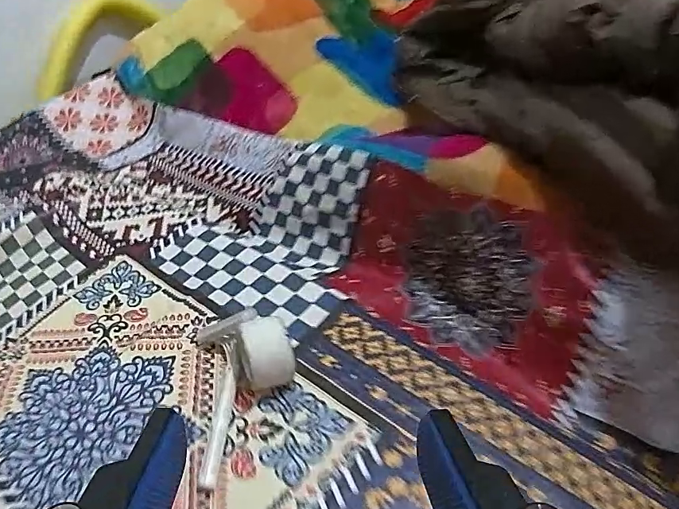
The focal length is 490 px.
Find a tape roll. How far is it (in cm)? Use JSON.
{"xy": [264, 345], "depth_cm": 25.4}
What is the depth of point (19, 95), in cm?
102.9
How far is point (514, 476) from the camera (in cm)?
22.9
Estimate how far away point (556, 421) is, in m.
0.292
